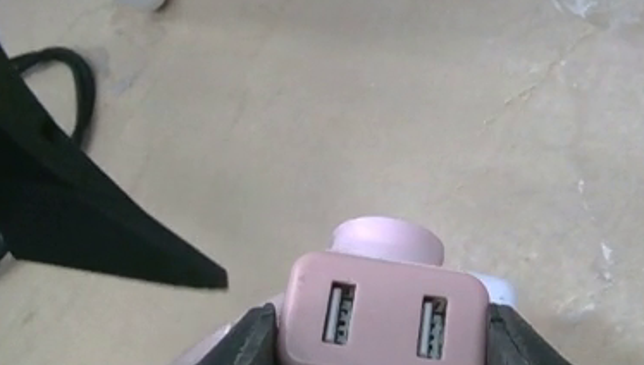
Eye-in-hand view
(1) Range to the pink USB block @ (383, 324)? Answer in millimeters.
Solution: 129 millimeters, roughly.
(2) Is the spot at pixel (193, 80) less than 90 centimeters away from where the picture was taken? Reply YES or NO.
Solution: YES
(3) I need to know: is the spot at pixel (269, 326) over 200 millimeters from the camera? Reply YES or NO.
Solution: NO
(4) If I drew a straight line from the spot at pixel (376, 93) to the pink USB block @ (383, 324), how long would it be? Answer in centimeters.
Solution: Estimated: 23.6 centimeters.
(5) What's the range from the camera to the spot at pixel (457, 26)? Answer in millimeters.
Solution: That's 335 millimeters.
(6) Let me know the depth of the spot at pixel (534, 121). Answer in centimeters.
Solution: Its depth is about 29.4 centimeters.
